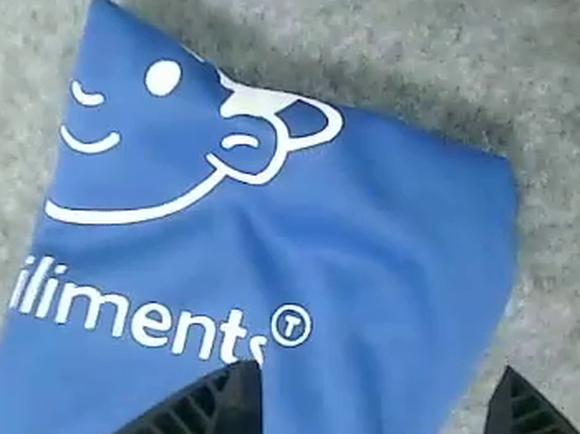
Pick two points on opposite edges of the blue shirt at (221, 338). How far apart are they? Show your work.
Real size ≈ 14.0 cm
Opposite edges: (26, 260), (440, 426)
Apparent size = sqrt((440 - 26)^2 + (426 - 260)^2) = 446 px
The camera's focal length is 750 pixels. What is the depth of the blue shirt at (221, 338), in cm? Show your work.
Depth = focal length * real size / apparent size = 750 * 14.0 / 446 = 23.5 cm
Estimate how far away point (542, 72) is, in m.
0.22
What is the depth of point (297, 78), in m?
0.23
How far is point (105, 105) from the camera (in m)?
0.23
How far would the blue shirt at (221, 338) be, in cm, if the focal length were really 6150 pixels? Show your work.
Depth = focal length * real size / apparent size = 6150 * 14.0 / 446 = 193.0 cm
